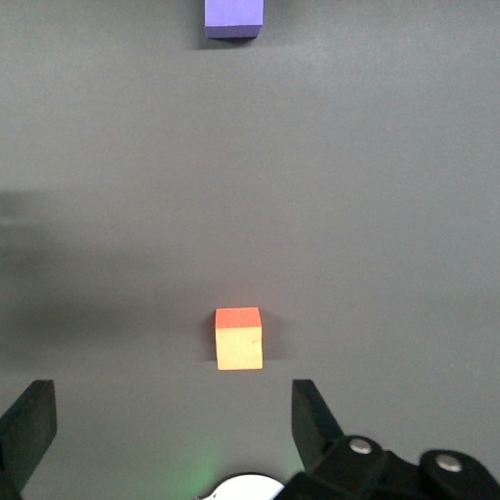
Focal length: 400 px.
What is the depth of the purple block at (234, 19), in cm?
42.1
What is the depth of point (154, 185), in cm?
54.0
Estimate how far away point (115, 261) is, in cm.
57.6
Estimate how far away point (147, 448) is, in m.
0.667
